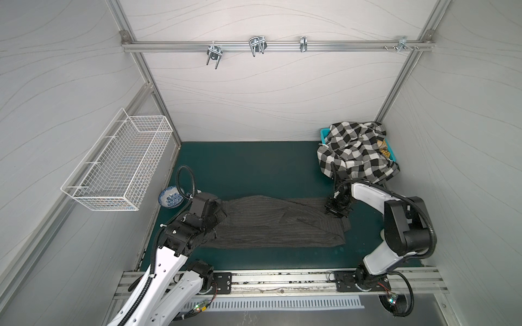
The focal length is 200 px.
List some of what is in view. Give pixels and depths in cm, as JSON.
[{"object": "metal bracket with bolts", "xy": [401, 44], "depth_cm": 79.1}, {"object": "white slotted cable duct", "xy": [187, 305], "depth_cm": 70.8}, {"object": "horizontal aluminium rail", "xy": [127, 46], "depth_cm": 79.2}, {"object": "white wire basket", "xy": [114, 176], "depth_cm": 68.7}, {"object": "metal double hook", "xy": [258, 44], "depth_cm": 79.1}, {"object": "teal plastic basket", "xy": [324, 132], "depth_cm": 116.8}]
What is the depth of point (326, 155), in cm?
103.4
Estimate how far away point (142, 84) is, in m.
0.928
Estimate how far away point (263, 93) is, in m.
1.019
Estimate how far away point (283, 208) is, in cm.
93.3
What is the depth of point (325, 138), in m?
1.157
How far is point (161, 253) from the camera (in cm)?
46.1
